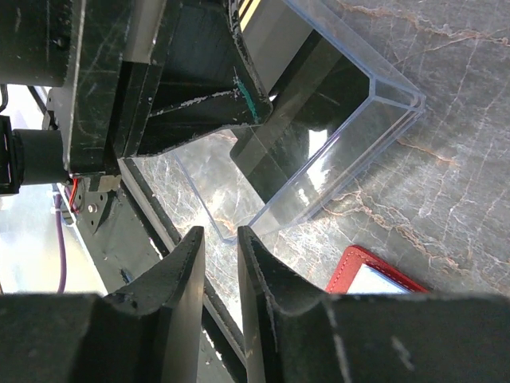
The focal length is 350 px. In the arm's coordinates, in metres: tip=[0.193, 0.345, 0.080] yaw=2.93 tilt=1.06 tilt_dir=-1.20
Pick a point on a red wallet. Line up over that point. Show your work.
Red wallet: pixel (358, 257)
Where the gripper would land: (307, 216)
Offset right in the picture ~ 0.031 m
Offset up in the picture ~ -0.019 m
Picture right, in the arm's axes = (cos(yaw), sin(yaw)) = (cos(2.93), sin(2.93)) = (-0.978, 0.210)
Picture up, in the arm's axes = (-sin(yaw), cos(yaw)) = (-0.210, -0.978)
Move = offset right * picture right + offset up * picture up = 0.031 * (-0.978, 0.210) + (-0.019) * (-0.210, -0.978) = (-0.026, 0.025) m
Target = tip + move = (0.193, 0.345) + (-0.026, 0.025) = (0.167, 0.370) m
Length of the move = sqrt((-0.026)**2 + 0.025**2) = 0.036 m
Lined up to begin with (within 0.02 m)? 0.036 >= 0.02, so no
